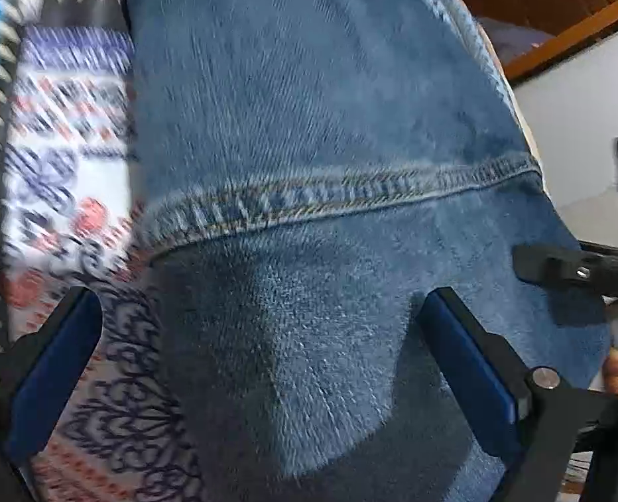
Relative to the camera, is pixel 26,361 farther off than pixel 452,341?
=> nope
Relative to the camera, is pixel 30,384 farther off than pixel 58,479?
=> nope
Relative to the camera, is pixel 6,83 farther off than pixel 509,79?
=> nope
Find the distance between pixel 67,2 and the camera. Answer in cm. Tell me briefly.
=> Close to 12.4 centimeters.
